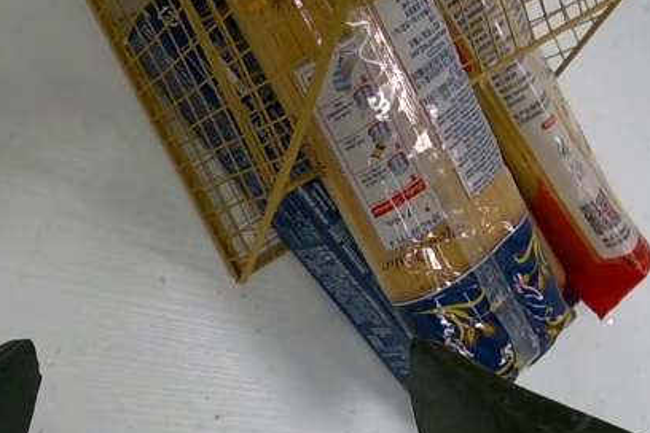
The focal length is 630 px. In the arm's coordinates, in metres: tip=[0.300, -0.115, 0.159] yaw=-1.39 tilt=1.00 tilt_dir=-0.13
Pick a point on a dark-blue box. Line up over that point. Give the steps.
Dark-blue box: at (343, 276)
Spot straight below the gripper: (90, 331)
Error right in the picture ~ 0.119 m
Error up in the picture ~ 0.026 m
Picture right, in the arm's axes = (cos(yaw), sin(yaw)) = (cos(-1.39), sin(-1.39)) = (0.180, -0.984)
Picture up, in the arm's axes = (-sin(yaw), cos(yaw)) = (0.984, 0.180)
Move = error right * picture right + error up * picture up = 0.119 * (0.180, -0.984) + 0.026 * (0.984, 0.180) = (0.047, -0.112) m
New position = tip + move = (0.300, -0.115) + (0.047, -0.112) = (0.347, -0.227) m
Length of the move = sqrt(0.047**2 + (-0.112)**2) = 0.121 m
Already lined up (within 0.02 m)? 0.121 >= 0.02, so no
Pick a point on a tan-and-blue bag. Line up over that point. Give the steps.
Tan-and-blue bag: at (415, 164)
Spot straight below the gripper: (90, 331)
Error right in the picture ~ 0.101 m
Error up in the picture ~ 0.065 m
Picture right, in the arm's axes = (cos(yaw), sin(yaw)) = (cos(-1.39), sin(-1.39)) = (0.180, -0.984)
Picture up, in the arm's axes = (-sin(yaw), cos(yaw)) = (0.984, 0.180)
Move = error right * picture right + error up * picture up = 0.101 * (0.180, -0.984) + 0.065 * (0.984, 0.180) = (0.082, -0.088) m
New position = tip + move = (0.300, -0.115) + (0.082, -0.088) = (0.382, -0.203) m
Length of the move = sqrt(0.082**2 + (-0.088)**2) = 0.120 m
Already lined up (within 0.02 m)? 0.120 >= 0.02, so no
